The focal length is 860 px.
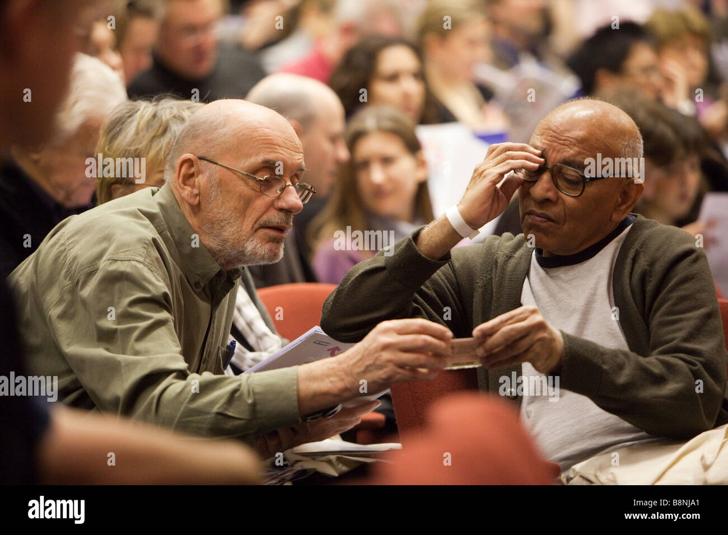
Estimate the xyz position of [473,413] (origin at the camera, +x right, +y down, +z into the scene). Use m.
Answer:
(0.15, 0.20, 1.21)

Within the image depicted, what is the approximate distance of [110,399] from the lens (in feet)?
6.16

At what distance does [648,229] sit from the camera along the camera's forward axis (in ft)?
7.82

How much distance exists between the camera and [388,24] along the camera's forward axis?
6496mm

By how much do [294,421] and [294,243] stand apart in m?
2.12

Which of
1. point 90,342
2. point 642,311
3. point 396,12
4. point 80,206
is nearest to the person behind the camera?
point 90,342

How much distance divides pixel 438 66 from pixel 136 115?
3803mm

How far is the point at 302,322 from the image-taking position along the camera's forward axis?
10.2ft

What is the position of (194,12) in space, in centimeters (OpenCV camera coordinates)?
(-102, -153, 519)

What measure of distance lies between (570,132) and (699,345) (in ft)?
2.14

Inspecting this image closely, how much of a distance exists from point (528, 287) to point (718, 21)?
20.3 ft

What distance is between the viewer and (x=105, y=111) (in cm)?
312

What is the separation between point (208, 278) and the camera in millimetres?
2238

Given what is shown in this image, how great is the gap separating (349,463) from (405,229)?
2310mm

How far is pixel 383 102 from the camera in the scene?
550 cm

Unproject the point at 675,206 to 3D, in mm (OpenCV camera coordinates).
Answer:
(1560, -305, 4332)

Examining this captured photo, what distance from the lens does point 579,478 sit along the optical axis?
6.88 ft

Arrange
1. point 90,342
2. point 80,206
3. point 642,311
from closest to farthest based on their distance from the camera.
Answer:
point 90,342
point 642,311
point 80,206

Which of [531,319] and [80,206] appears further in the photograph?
[80,206]

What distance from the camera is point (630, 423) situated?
7.20 feet

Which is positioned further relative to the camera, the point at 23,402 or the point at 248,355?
the point at 248,355

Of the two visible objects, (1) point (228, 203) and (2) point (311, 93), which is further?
(2) point (311, 93)
